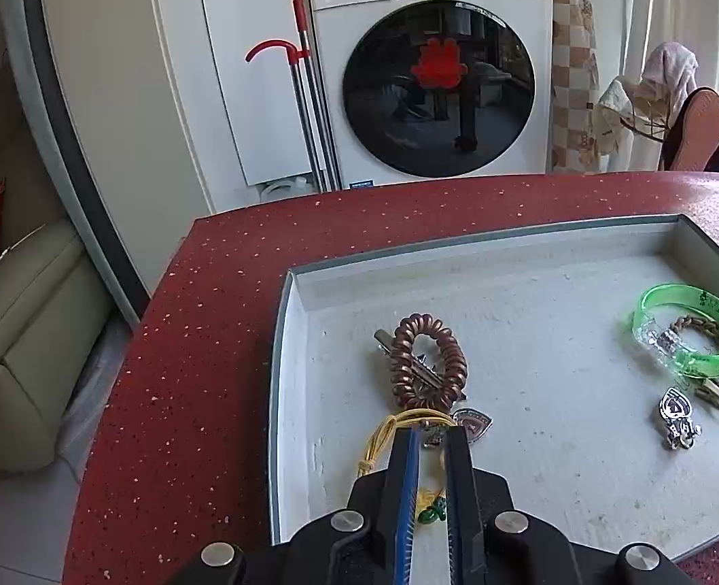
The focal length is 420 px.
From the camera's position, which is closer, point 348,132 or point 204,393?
point 204,393

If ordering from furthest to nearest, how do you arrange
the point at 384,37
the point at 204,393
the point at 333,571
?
the point at 384,37 > the point at 204,393 > the point at 333,571

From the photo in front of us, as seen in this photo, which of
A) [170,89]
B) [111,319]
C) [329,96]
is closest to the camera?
[170,89]

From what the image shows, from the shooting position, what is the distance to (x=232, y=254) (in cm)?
36.4

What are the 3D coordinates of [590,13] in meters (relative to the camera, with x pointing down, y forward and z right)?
(-0.822, 0.863, 0.600)

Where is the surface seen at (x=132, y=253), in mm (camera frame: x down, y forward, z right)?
(-103, 904, -549)

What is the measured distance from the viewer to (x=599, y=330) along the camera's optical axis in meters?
0.215

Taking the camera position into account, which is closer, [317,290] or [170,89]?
[317,290]

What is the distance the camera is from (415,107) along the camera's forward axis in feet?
3.273

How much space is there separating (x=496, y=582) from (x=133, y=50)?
895mm

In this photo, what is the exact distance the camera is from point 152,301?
333mm

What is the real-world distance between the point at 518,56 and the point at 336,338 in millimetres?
994

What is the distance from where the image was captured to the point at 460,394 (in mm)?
190

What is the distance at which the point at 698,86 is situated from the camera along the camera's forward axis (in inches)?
27.41

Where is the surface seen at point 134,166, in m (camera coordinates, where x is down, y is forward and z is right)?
(-0.270, 0.773, -0.486)

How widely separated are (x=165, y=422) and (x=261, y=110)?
3.172 ft

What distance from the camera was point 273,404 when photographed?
183 mm

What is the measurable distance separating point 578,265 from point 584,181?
0.158 metres

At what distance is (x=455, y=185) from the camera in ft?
1.276

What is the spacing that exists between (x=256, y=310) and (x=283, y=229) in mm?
106

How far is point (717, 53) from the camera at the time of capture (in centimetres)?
60.4

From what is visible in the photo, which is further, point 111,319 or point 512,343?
point 111,319

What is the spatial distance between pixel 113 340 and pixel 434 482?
47.96 inches
